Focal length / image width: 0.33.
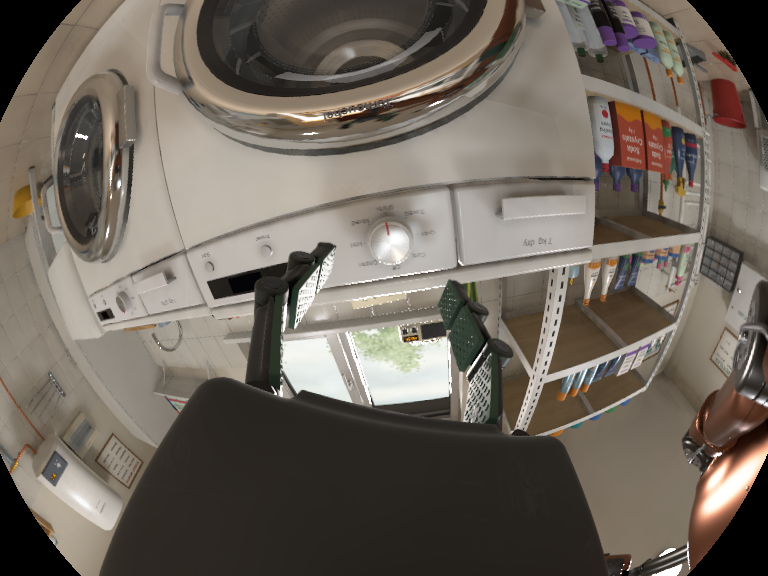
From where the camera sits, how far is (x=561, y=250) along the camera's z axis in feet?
0.913

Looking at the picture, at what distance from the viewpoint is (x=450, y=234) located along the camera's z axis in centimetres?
27.7

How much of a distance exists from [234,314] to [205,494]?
14.95 inches

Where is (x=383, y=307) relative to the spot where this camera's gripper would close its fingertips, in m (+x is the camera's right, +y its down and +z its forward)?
(-0.005, 0.081, 0.865)

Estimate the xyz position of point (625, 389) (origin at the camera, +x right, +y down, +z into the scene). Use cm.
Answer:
(130.9, 55.0, 83.5)

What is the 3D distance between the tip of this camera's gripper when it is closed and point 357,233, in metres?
0.130

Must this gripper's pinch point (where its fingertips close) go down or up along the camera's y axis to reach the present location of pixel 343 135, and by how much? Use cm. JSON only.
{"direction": "up", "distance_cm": 14.2}

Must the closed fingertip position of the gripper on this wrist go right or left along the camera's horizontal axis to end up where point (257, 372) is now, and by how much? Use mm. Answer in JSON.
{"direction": "left", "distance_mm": 43}

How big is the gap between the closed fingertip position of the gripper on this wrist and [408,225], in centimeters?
12.1

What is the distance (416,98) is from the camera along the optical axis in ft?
0.589

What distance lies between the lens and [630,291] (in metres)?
0.919

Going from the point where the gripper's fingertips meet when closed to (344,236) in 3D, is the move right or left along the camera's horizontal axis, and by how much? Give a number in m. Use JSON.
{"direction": "left", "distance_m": 0.049}

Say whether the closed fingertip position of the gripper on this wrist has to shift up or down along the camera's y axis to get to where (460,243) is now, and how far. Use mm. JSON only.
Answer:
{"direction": "up", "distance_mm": 51}

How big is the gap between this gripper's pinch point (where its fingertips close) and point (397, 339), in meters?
3.191

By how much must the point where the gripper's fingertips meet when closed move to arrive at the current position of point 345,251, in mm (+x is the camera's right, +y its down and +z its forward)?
(-48, -42, 120)

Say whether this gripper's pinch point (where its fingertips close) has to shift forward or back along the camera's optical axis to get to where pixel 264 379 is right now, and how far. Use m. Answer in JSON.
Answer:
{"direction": "back", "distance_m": 0.103}

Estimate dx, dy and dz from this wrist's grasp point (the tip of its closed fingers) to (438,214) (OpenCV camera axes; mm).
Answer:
(57, -81, 98)

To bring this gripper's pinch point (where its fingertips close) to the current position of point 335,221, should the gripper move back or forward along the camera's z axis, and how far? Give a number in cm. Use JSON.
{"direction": "forward", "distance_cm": 10.5}

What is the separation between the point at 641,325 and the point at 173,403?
283.1 centimetres

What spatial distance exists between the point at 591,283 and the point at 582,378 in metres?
0.418
